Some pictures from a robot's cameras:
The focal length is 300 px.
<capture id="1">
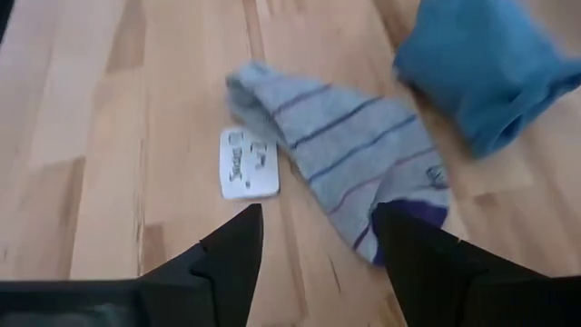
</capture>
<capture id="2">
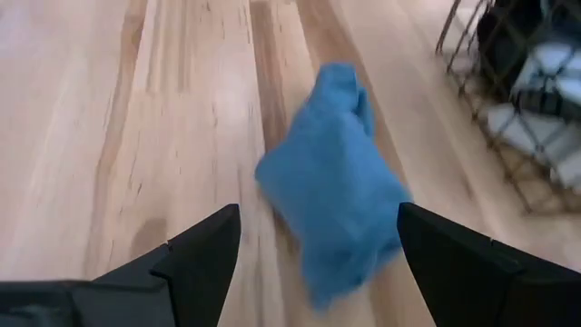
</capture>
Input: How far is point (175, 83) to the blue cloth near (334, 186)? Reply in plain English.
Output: The segment joining point (175, 83) and the blue cloth near (334, 186) has a length of 14.8 centimeters.
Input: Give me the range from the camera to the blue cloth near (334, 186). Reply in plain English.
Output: In this image, the depth of the blue cloth near (334, 186) is roughly 13.4 centimeters.
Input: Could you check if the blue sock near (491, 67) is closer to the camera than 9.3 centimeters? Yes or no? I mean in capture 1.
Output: no
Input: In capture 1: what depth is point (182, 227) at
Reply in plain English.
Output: The distance between the lens and point (182, 227) is 17.5 centimeters.
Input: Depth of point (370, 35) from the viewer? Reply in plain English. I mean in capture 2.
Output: From the lens, point (370, 35) is about 26.9 centimeters away.
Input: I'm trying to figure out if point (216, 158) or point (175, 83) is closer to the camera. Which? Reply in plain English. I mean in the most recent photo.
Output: Looking at point (216, 158) and point (175, 83), the camera sits closer to point (216, 158).
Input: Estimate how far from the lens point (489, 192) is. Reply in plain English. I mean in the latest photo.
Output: The camera is separated from point (489, 192) by 19.3 centimeters.
